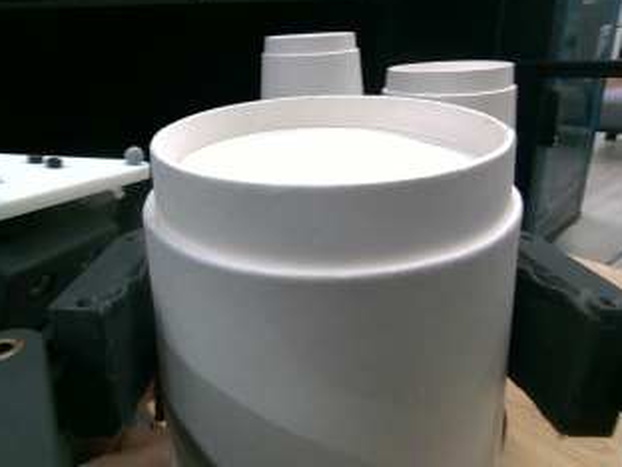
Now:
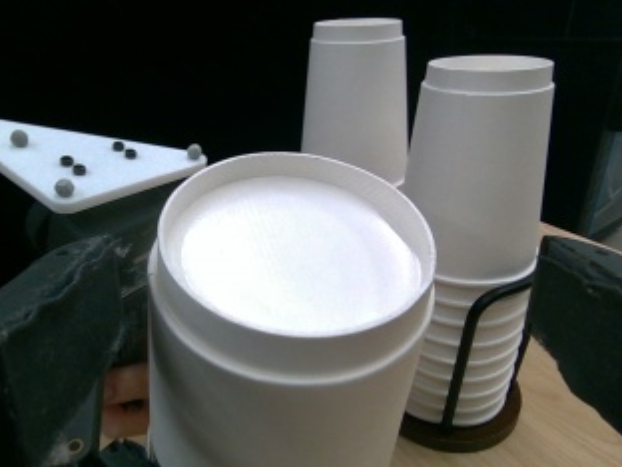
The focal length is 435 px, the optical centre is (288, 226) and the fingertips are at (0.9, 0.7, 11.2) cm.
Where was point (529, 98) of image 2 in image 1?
[494, 98]
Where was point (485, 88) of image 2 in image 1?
[450, 89]
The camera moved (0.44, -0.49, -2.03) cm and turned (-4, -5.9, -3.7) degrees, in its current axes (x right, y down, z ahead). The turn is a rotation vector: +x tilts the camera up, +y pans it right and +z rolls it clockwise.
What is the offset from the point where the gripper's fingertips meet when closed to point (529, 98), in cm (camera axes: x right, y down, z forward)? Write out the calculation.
Match in image 1: (494, 98)
Lens distortion: small
Corrected for the turn = (494, 98) rotated by (4, 5.9, 3.7) degrees = (567, 72)
Shift in x = 567 - 529 = 38 px
Pixels from centre = 567 - 288 = 279 px
Depth = (focal length × move right - pixels from centre × move ahead) / shift = (435 × 0.44 - 279 × (-2.03)) / 38 = (191.4 - (-566.37)) / 38 = 757.77 / 38 = 19.9 cm
Right of the camera = (x - centre x) × depth / focal length = (529 - 288) × 19.9 / 435 = 11.0 cm
Down from the camera = (y - centre y) × depth / focal length = (98 - 226) × 19.9 / 435 = -5.9 cm
Offset = (right, down, depth) - fingertips = (11.0, -5.9, 19.9) - (0.9, 0.7, 11.2) = (10.1, -6.6, 8.7) cm
Would the fingertips close on that exact spot? no
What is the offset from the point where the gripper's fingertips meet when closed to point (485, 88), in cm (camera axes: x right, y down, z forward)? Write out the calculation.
Match in image 1: (450, 89)
Lens distortion: small
Corrected for the turn = (450, 89) rotated by (4, 5.9, 3.7) degrees = (518, 61)
Shift in x = 518 - 485 = 33 px
Pixels from centre = 518 - 288 = 230 px
Depth = (focal length × move right - pixels from centre × move ahead) / shift = (435 × 0.44 - 230 × (-2.03)) / 33 = (191.4 - (-466.9)) / 33 = 658.3 / 33 = 19.9 cm
Right of the camera = (x - centre x) × depth / focal length = (485 - 288) × 19.9 / 435 = 9.0 cm
Down from the camera = (y - centre y) × depth / focal length = (88 - 226) × 19.9 / 435 = -6.3 cm
Offset = (right, down, depth) - fingertips = (9.0, -6.3, 19.9) - (0.9, 0.7, 11.2) = (8.1, -7.0, 8.7) cm
Would the fingertips close on that exact spot? no
